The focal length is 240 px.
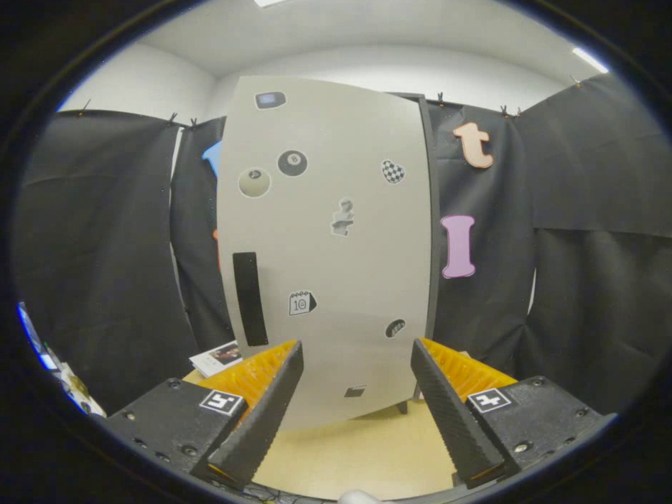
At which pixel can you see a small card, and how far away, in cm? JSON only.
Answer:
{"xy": [215, 357], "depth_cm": 69.1}

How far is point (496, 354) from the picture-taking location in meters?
0.983

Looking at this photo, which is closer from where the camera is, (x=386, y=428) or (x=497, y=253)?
(x=386, y=428)

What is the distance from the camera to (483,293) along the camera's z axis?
96.8 cm

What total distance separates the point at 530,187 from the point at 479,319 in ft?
2.761

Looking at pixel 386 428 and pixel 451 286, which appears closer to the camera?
pixel 386 428

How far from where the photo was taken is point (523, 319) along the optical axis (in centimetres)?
92.9

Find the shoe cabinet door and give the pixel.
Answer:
(329, 257)

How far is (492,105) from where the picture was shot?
85.4cm

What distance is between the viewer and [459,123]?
905 mm

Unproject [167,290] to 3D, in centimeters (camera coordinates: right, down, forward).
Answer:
(-86.6, 21.4, 96.6)

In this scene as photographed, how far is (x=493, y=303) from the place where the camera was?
0.962m

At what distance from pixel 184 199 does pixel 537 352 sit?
205.8cm

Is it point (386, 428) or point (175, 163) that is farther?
point (175, 163)

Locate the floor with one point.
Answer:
(350, 451)

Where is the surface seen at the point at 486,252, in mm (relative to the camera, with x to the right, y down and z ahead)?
(707, -4, 950)

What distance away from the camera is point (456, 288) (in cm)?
98.5

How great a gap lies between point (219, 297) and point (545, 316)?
5.331 ft

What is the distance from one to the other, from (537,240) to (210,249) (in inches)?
64.27

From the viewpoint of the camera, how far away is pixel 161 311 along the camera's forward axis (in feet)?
2.950
